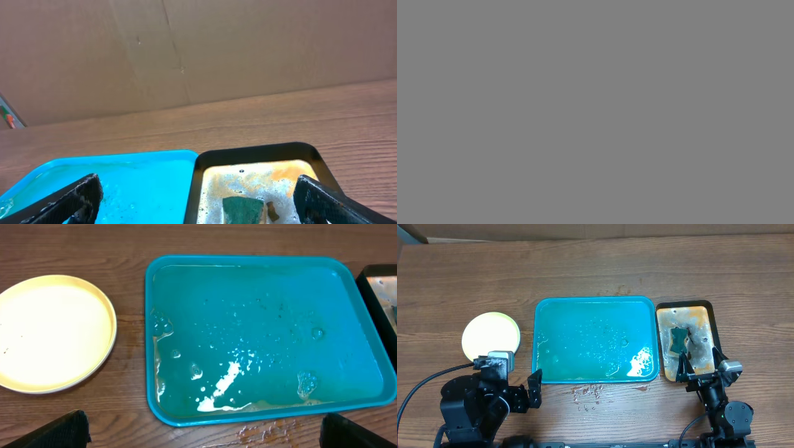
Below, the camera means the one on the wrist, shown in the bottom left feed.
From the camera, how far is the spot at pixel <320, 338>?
42.4 cm
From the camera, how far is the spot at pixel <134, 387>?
35.7 cm
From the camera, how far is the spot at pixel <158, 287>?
43.1 cm
